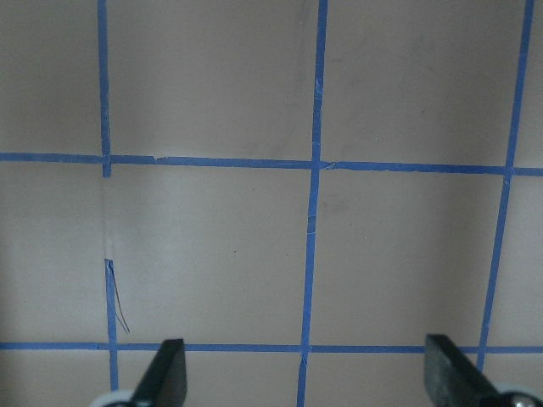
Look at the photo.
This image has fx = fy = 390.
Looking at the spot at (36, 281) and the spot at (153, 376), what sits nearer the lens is the spot at (153, 376).
